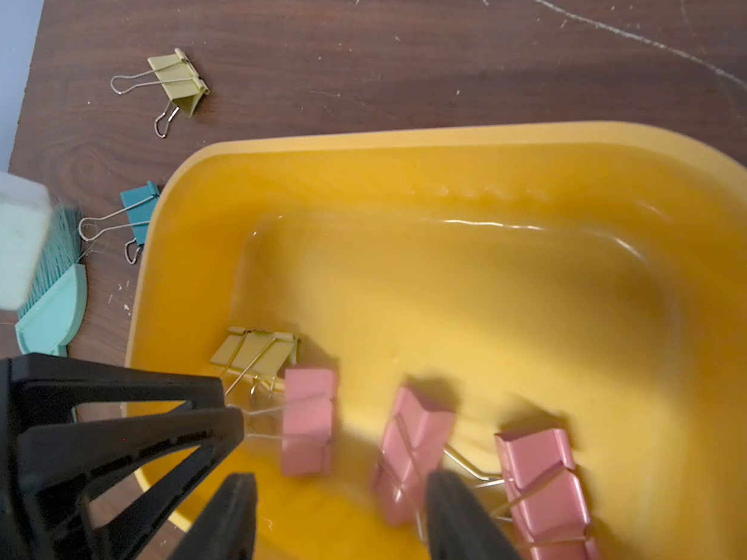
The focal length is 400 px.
Q: What's the left-right and up-down distance between where the gripper is pointing and the loose yellow clip at (180, 79)?
A. right by 4 in / up by 3 in
B. left by 4 in / down by 3 in
C. right by 4 in / down by 3 in
D. left by 4 in / up by 3 in
A: D
Q: How far forward along the gripper's pointing direction does the loose yellow clip at (180, 79) sit relative to the gripper's fingertips?
A. 21 in
B. 11 in
A: B
